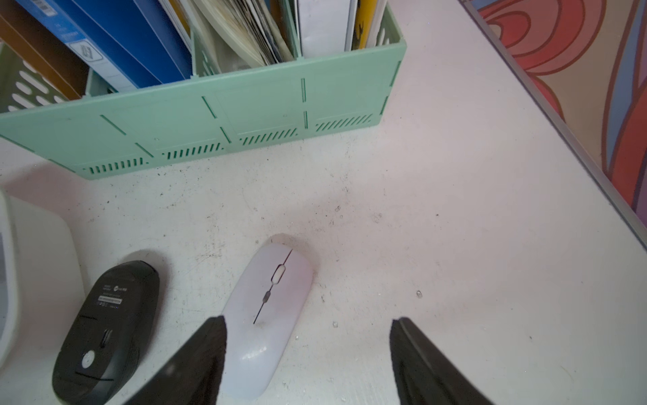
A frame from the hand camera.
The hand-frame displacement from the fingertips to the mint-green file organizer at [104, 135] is 18.3 centimeters left, 4.8 centimeters up and 13.7 centimeters forward.
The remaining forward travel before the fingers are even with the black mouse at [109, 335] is 4.9 centimeters.
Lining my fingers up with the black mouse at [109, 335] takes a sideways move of 15.7 centimeters left.
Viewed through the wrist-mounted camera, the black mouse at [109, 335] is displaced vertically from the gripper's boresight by 7.5 centimeters down.
